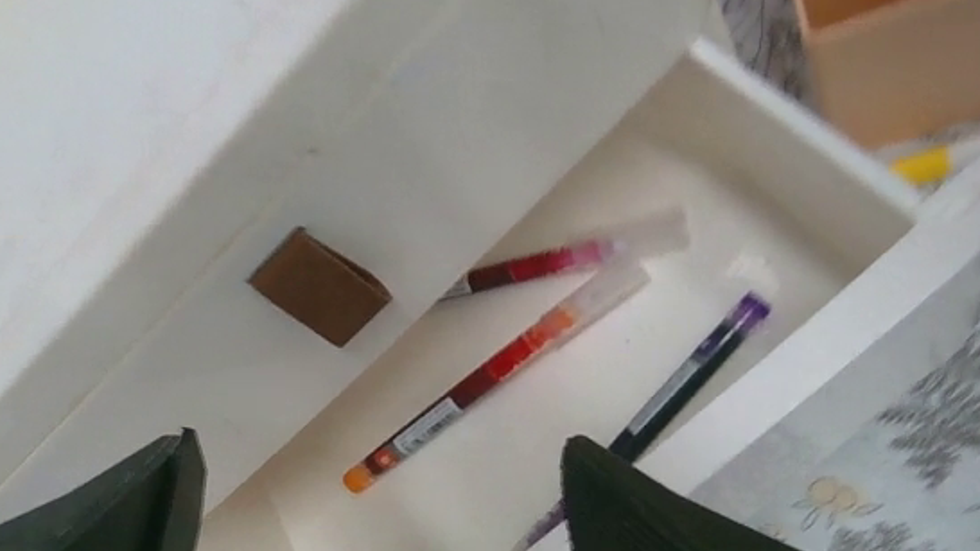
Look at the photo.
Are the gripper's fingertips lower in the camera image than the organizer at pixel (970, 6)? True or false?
True
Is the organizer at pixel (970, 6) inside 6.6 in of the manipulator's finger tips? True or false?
False
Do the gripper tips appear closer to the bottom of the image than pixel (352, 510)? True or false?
False
